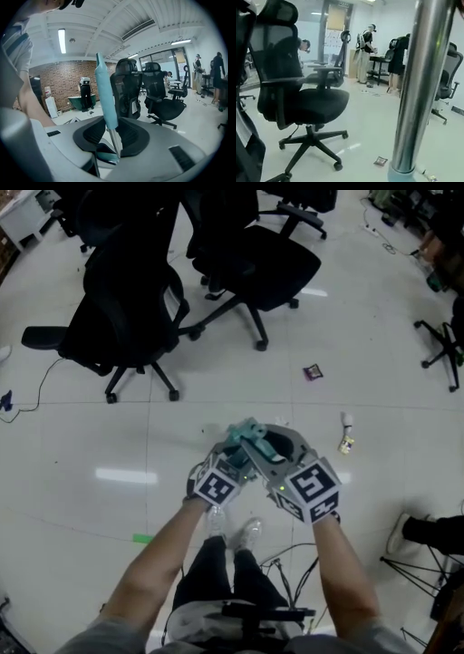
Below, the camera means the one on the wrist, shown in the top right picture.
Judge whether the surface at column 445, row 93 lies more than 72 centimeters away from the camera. yes
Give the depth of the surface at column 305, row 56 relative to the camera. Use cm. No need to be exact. about 426 centimeters
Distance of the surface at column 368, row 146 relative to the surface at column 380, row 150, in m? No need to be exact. about 0.13 meters
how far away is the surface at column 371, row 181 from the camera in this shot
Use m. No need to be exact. about 0.70 meters
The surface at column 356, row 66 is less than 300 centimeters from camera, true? no
